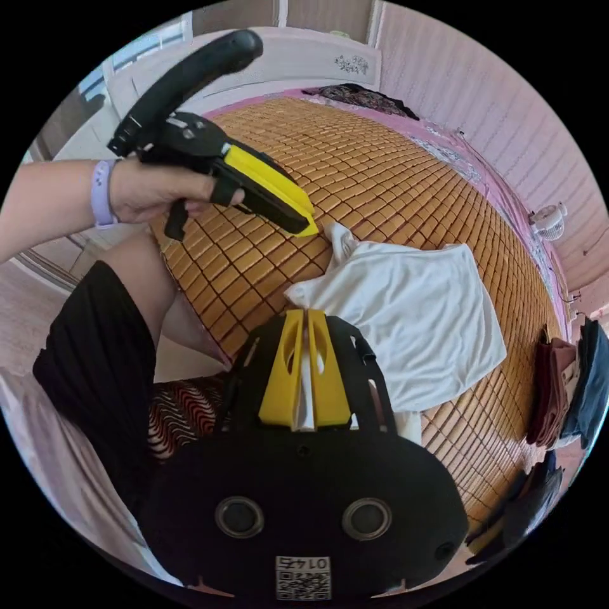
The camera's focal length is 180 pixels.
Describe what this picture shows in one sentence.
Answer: A person holds a black and yellow hand-held gripper over a white garment on a tan tiled mat, with another such gripper in the foreground and folded clothes stacked at the right.
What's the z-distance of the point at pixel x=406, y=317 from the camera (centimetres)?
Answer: 15.2 cm
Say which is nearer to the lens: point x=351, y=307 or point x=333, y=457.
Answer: point x=333, y=457
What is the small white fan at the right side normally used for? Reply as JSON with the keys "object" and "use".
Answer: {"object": "small white fan", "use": "blowing air to keep people cool"}
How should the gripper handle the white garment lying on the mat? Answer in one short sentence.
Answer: Pinch the fabric gently at an edge and lift it slowly so it doesn't snag or bunch up.
